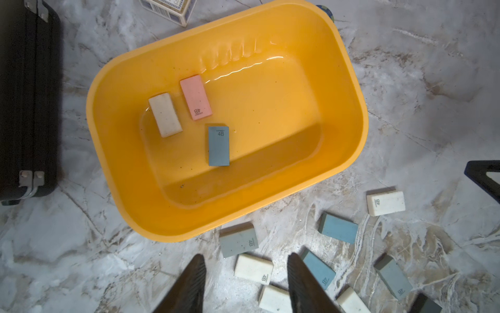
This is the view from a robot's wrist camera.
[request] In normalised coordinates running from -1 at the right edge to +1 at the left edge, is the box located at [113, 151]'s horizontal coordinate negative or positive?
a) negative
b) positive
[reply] b) positive
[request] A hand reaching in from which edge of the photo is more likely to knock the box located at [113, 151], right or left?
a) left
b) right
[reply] a) left
